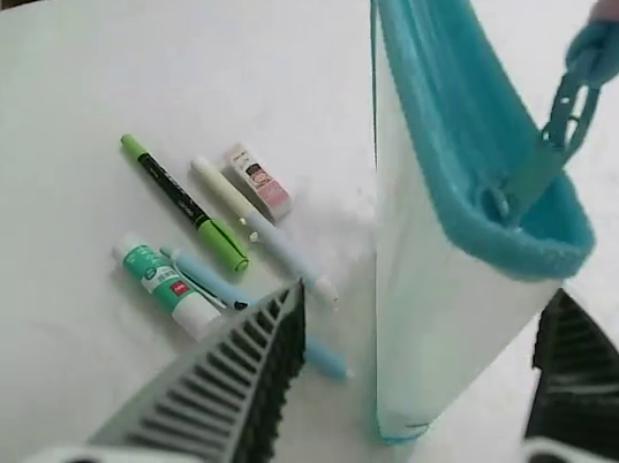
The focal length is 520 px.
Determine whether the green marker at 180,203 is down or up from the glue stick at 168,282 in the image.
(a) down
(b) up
(b)
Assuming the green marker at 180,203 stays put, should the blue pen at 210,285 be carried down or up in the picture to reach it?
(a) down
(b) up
(b)
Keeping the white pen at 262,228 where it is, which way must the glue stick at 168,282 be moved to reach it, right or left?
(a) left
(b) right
(b)
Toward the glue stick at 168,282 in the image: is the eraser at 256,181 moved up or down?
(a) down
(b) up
(a)
